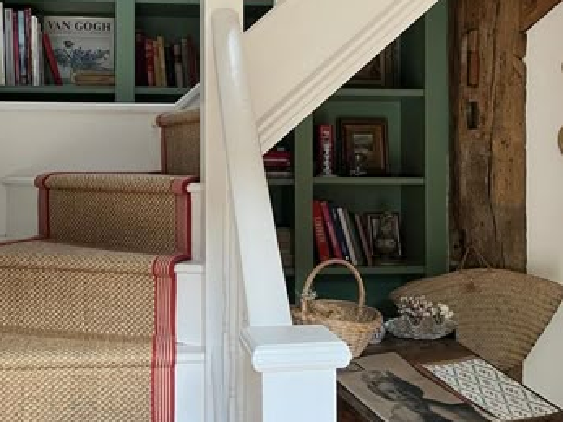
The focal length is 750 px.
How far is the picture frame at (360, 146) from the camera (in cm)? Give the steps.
Edge pixels: (363, 117), (363, 175)
Physical size ≈ 23.8 cm
Size in the image = 175 − 117 = 58 px
Distance from the camera = focal length × physical size / size in the image = 750 × 23.8 / 58 = 307.8 cm
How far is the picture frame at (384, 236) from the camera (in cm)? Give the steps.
Edge pixels: (381, 211), (386, 262)
Physical size ≈ 20.1 cm
Size in the image = √((386 − 381)² + (262 − 211)²) = 51 px
Distance from the camera = focal length × physical size / size in the image = 750 × 20.1 / 51 = 295.6 cm
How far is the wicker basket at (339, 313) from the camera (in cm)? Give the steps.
Edge pixels: (304, 282), (382, 329)
Physical size ≈ 23.8 cm
Size in the image = √((382 − 304)² + (329 − 282)²) = 91 px
Distance from the camera = focal length × physical size / size in the image = 750 × 23.8 / 91 = 196.2 cm
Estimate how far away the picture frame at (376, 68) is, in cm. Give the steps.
Edge pixels: (348, 86), (397, 42)
Physical size ≈ 26.7 cm
Size in the image = √((397 − 348)² + (86 − 42)²) = 66 px
Distance from the camera = focal length × physical size / size in the image = 750 × 26.7 / 66 = 303.4 cm
